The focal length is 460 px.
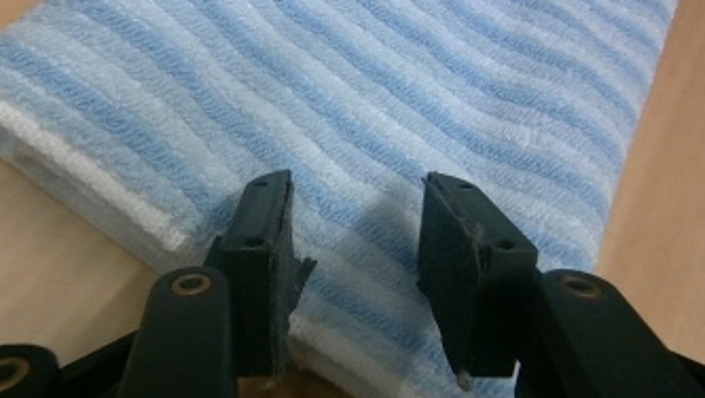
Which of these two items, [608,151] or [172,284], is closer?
[172,284]

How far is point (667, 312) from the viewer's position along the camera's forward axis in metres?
0.146

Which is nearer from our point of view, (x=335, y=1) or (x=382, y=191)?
(x=382, y=191)

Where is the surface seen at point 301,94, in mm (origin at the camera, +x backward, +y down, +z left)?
(-110, -25, 13)

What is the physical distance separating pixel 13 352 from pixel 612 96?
0.567ft

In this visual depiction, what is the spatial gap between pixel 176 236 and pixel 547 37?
0.459ft

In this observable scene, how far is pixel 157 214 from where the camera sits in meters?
0.086

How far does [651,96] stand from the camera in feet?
0.597

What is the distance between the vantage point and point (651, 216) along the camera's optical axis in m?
0.158

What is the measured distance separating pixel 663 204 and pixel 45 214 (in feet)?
0.611

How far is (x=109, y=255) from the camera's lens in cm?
10.4

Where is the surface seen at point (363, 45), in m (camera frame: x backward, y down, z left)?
(-0.127, -0.043, -0.003)

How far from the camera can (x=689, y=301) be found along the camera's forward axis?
0.494 ft

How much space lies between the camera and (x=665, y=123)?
0.586 feet

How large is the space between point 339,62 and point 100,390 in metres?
0.093

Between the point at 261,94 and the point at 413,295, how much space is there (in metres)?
0.057

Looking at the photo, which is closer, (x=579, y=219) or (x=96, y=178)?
(x=96, y=178)

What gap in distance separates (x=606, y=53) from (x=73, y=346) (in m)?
0.187

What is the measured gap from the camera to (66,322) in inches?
3.74

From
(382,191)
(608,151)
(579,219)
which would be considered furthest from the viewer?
(608,151)

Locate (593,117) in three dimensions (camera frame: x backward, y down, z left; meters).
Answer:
(-0.145, -0.025, -0.073)

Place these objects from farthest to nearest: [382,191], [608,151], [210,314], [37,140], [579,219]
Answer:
[608,151] → [579,219] → [382,191] → [37,140] → [210,314]

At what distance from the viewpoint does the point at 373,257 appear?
9.5 centimetres
